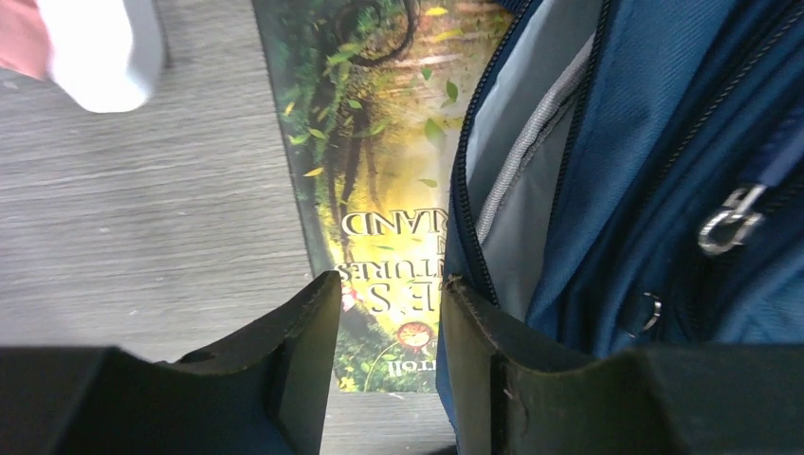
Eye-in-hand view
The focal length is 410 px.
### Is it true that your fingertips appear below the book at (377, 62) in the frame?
Yes.

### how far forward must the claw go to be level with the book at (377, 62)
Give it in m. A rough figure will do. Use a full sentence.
The axial distance from the jaws to the book at (377, 62) is 0.06 m.

